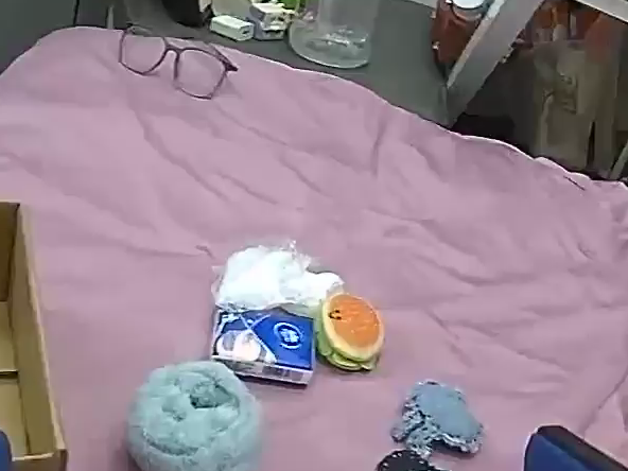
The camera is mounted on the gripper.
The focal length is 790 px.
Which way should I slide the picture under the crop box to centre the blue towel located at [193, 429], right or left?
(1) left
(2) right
(2)
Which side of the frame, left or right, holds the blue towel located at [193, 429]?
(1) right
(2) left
(2)
